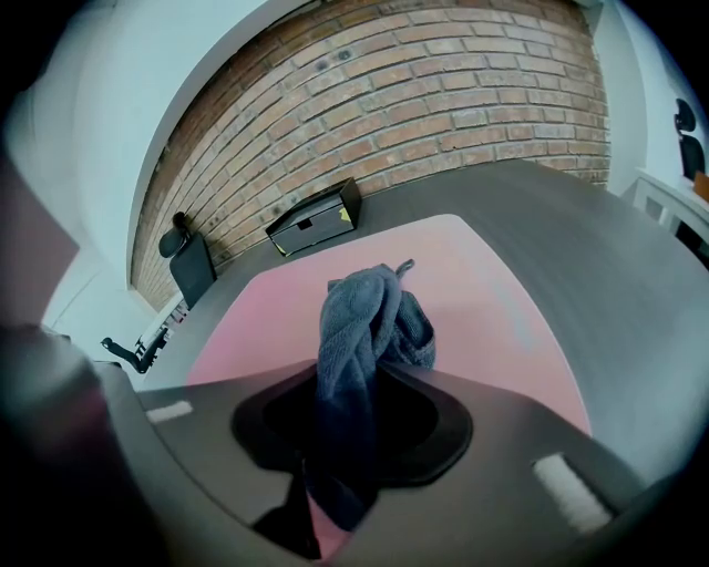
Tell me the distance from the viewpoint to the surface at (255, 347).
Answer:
It's 18.5 cm away.
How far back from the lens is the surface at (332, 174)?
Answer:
I'd estimate 49.7 cm.
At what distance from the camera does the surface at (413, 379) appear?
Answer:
Roughly 7.3 cm from the viewpoint.
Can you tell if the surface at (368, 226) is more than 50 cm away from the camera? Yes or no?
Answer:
no
